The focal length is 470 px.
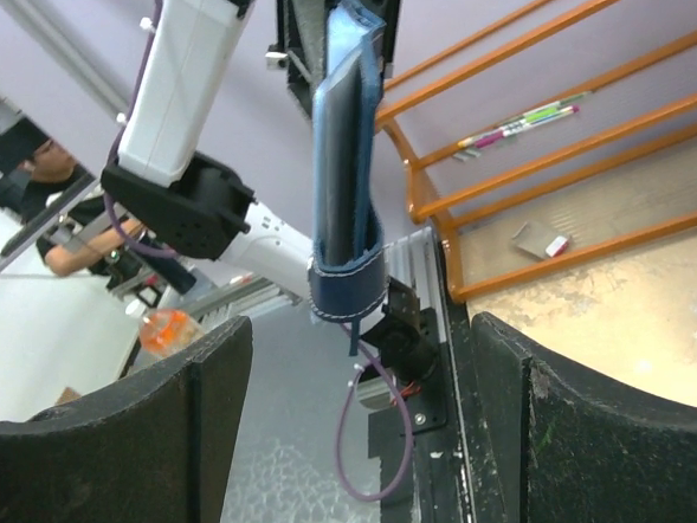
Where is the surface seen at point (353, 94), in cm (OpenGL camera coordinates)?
(0.1, 4.6, -12.8)

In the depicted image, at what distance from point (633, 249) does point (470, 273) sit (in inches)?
9.11

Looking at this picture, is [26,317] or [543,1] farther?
[26,317]

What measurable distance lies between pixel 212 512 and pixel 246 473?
66.6 cm

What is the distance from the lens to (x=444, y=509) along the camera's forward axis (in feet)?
1.66

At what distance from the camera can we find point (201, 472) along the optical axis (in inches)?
3.95

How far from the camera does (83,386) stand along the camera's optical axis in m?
2.68

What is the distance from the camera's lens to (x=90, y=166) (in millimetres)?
1023

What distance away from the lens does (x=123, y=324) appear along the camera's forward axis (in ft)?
9.98

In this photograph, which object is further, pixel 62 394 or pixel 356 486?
pixel 62 394

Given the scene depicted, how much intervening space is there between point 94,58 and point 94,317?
8.530 ft

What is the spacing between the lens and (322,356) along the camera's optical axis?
79.2cm

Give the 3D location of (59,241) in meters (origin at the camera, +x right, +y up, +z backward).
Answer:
(-0.711, 0.048, -1.159)

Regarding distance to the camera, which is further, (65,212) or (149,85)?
(65,212)

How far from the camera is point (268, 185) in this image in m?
0.81

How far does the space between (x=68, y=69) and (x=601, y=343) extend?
0.80m

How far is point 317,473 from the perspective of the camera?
63.2 centimetres

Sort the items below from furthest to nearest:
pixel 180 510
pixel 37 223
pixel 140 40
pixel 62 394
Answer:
pixel 62 394 → pixel 37 223 → pixel 140 40 → pixel 180 510

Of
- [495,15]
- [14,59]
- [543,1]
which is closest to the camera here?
[543,1]

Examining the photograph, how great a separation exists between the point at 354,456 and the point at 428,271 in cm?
32.4

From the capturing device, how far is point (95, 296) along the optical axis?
2950 mm

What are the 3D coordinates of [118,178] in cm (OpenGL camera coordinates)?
(-20.0, 7.3, -41.1)

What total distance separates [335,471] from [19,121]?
1.03 m
